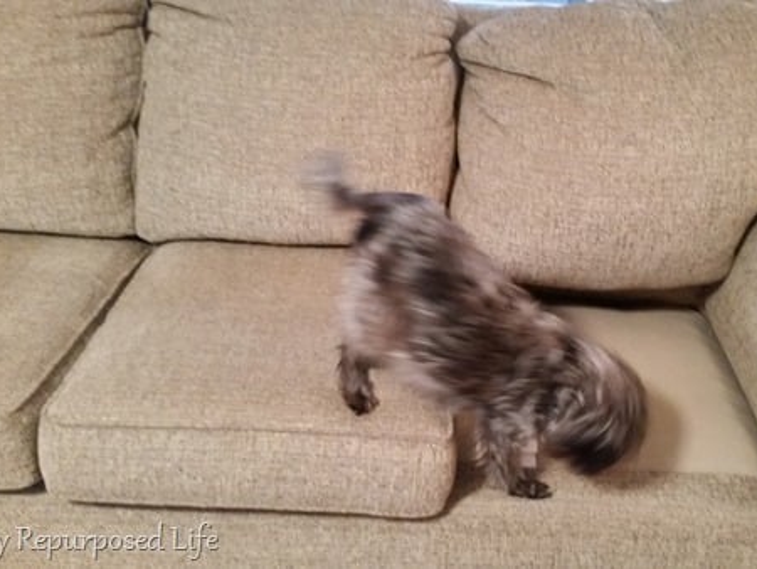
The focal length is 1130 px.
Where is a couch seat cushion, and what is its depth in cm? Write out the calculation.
Position in the image: (238, 398)
Opposite edges: (73, 367), (453, 441)
Size in the image = √((453 - 73)² + (441 - 367)²) = 387 px
Actual size ≈ 58.0 cm
Depth = focal length × actual size / size in the image = 1130 × 58.0 / 387 = 169.4 cm
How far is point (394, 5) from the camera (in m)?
2.05
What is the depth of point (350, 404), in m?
1.71
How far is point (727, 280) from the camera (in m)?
2.05
